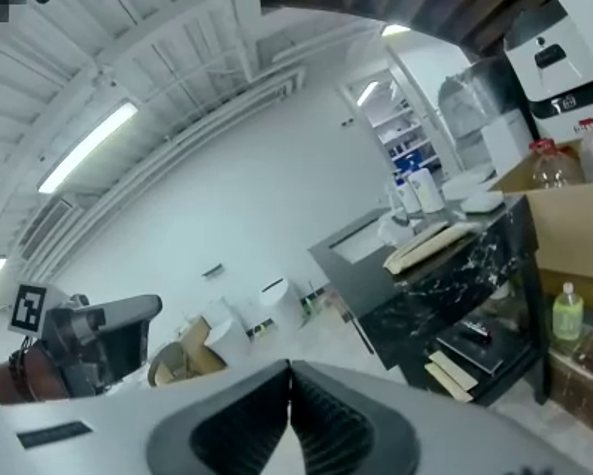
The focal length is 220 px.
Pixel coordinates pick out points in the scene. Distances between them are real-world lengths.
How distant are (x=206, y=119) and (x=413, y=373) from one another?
282.8 centimetres

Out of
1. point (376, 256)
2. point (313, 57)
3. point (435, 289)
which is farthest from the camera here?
point (313, 57)

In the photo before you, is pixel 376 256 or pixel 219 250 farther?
pixel 219 250

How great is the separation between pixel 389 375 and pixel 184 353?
1893 millimetres

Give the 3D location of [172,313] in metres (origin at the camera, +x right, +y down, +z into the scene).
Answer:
(-1.737, 1.053, 2.786)

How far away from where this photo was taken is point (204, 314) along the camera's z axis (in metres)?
2.681

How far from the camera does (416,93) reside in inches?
91.47

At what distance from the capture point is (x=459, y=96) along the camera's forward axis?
4.150 feet

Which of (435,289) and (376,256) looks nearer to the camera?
(435,289)

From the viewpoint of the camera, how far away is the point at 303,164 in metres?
2.854

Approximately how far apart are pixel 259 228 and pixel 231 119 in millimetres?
1444

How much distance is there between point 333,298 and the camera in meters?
2.676

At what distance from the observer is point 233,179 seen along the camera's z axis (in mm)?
2788

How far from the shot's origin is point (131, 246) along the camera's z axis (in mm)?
2708

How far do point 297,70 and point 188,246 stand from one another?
2.604 meters

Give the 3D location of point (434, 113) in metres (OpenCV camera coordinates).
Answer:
(1.648, -1.493, 2.275)

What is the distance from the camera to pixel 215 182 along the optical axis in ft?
9.086

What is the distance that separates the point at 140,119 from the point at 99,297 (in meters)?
2.629

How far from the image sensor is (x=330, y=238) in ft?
4.353

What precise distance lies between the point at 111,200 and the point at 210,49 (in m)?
2.130

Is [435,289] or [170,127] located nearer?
[435,289]

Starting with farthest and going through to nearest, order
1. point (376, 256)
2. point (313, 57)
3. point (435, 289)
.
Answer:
point (313, 57), point (376, 256), point (435, 289)

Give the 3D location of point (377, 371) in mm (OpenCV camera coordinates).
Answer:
(530, 864, 1271)
